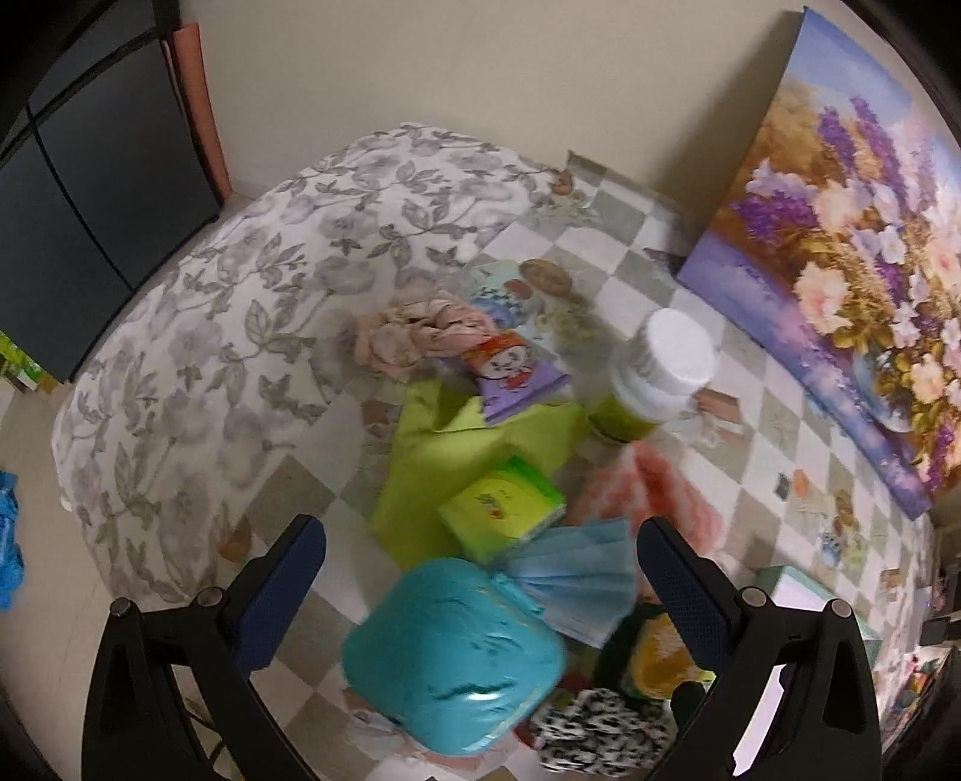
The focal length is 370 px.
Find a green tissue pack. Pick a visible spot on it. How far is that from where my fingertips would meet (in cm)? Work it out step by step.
Where the fingertips would meet: pixel (478, 508), depth ~ 13.1 cm
Green tissue pack: pixel (502, 517), depth ~ 20.5 cm
Forward = object depth - fingertip depth = 20.5 - 13.1 = 7.4 cm
Right of the fingertips ~ 1.4 cm
Down from the fingertips ~ 2.5 cm
Distance = sqrt(forward**2 + right**2 + down**2) = sqrt(7.4**2 + 1.4**2 + 2.5**2) = 7.9 cm
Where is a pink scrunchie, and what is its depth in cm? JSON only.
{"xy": [415, 337], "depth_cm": 25.0}
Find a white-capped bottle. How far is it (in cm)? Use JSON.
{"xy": [661, 373], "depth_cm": 17.8}
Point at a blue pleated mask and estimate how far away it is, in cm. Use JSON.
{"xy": [577, 577], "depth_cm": 18.8}
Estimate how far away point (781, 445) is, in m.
0.277
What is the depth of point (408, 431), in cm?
25.1
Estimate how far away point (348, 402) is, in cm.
26.2
